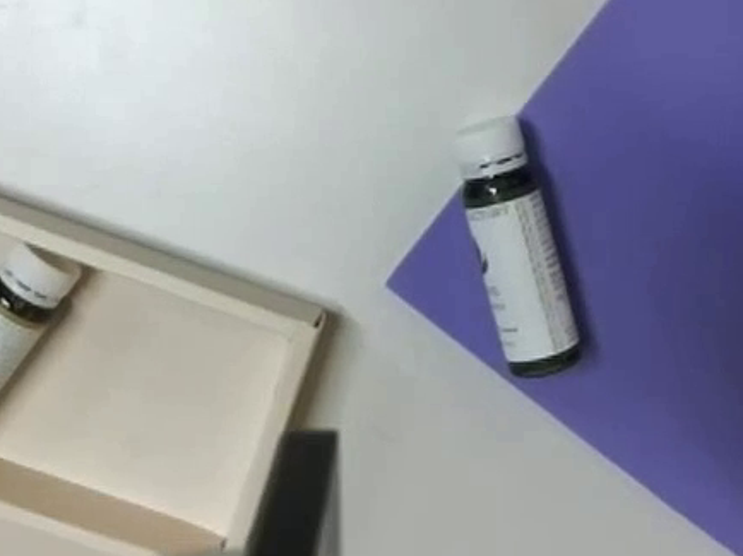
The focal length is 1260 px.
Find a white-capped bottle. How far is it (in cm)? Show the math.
Pixel: (505, 209)
Edges: (485, 124), (549, 374)
Size in pixels = √((549 - 485)² + (374 - 124)²) = 258 px
Actual size ≈ 7.9 cm
Distance = focal length × actual size / size in pixels = 1260 × 7.9 / 258 = 38.6 cm
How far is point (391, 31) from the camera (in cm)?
38.8
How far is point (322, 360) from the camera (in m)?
0.413
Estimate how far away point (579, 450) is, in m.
0.421
